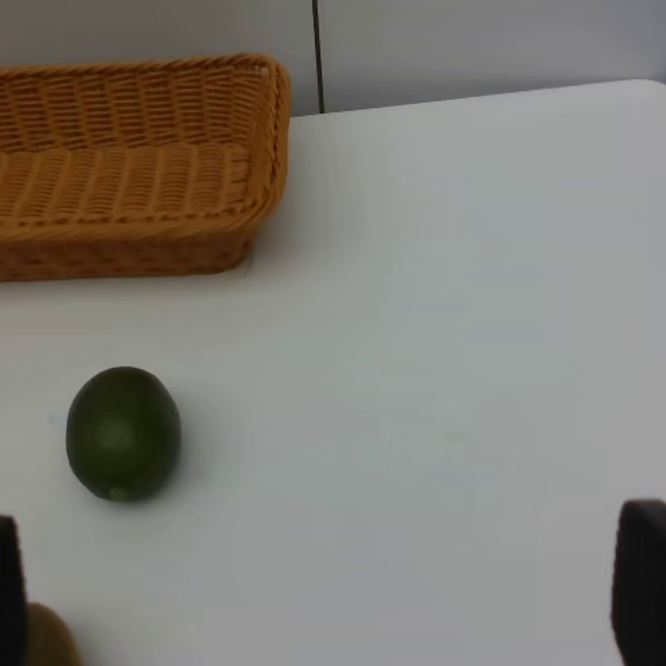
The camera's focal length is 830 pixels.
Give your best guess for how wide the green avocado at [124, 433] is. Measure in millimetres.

57 millimetres.

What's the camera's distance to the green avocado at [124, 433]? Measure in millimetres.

408 millimetres.

